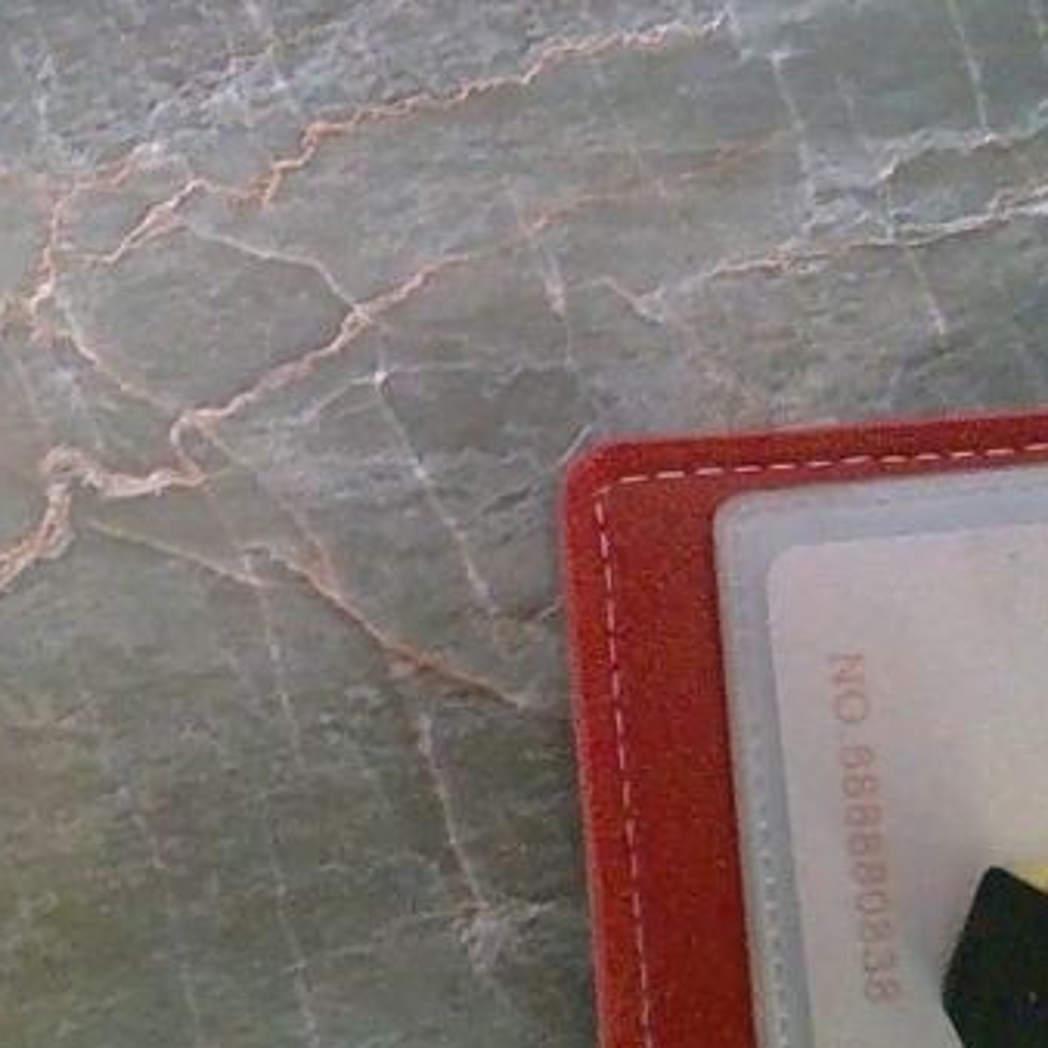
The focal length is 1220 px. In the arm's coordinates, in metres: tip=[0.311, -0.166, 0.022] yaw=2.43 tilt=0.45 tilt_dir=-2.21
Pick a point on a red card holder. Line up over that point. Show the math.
Red card holder: at (674, 1012)
Where the gripper would land: (376, 872)
Gap right in the image ≈ 0.025 m
Gap up in the image ≈ -0.010 m
Image right, in the arm's axes = (cos(yaw), sin(yaw)) = (cos(2.43), sin(2.43)) = (-0.757, 0.653)
Image up, in the arm's axes = (-sin(yaw), cos(yaw)) = (-0.653, -0.757)
Move = gap right × image right + gap up × image up = 0.025 × (-0.757, 0.653) + (-0.010) × (-0.653, -0.757) = (-0.012, 0.024) m
Goal = tip + move = (0.311, -0.166) + (-0.012, 0.024) = (0.299, -0.142) m
Distance to move = √((-0.012)² + 0.024²) = 0.027 m
Lined up already (within 0.02 m)? 0.027 ≥ 0.02, so no
